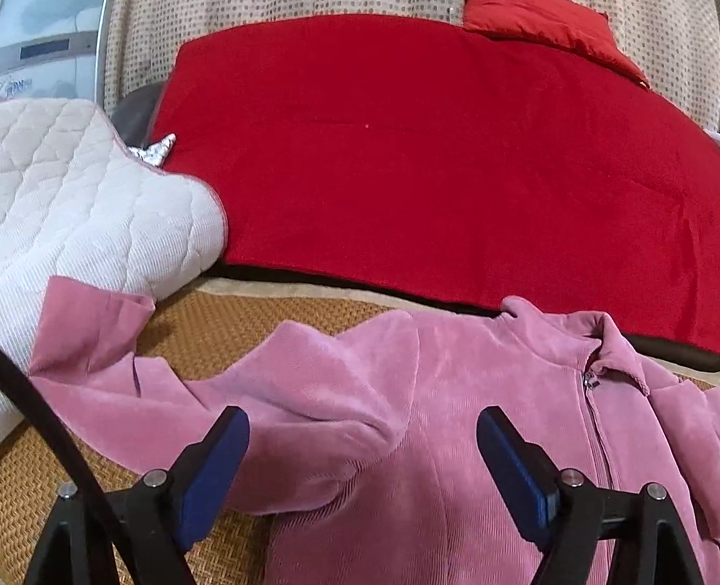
The camera is separated from the spot at (271, 482) by 151 mm.
From the lens, the spot at (544, 285) is about 471 mm away.
From the lens, the spot at (531, 272) is about 479 mm away.
The distance from the camera to the spot at (464, 278) comes out to 488 mm.
